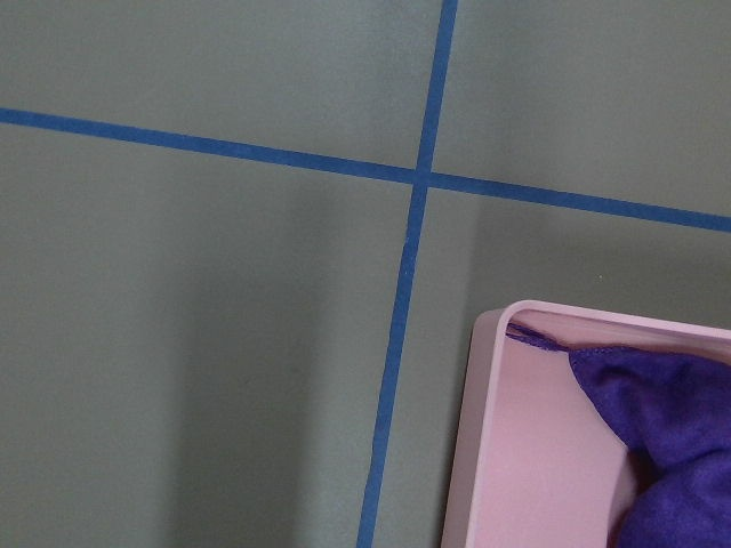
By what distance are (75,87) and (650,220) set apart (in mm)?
395

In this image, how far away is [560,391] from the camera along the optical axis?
34.5 cm

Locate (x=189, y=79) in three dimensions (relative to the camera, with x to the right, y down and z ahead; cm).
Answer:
(-12.0, -13.0, 35.6)

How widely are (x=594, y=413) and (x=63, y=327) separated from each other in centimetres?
35.6

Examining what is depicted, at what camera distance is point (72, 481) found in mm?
351

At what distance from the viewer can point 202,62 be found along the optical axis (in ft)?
1.17

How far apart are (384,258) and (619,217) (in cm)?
15.8

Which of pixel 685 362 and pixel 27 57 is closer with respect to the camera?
pixel 685 362

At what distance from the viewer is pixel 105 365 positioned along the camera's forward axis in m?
0.35

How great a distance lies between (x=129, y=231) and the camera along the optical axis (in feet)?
1.16

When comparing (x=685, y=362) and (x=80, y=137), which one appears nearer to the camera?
(x=685, y=362)

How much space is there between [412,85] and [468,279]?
13.5cm

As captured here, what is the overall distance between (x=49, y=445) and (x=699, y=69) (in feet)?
1.65

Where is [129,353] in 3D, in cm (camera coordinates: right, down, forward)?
(-15.8, 5.4, 35.2)

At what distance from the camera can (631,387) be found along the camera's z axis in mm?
328

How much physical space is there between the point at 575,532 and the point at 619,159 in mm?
247

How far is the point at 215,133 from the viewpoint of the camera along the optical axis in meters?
0.35

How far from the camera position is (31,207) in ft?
1.17

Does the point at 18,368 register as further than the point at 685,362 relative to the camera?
Yes

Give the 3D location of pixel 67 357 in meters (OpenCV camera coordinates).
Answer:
(-0.200, 0.057, 0.353)

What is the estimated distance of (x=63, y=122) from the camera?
0.36 metres
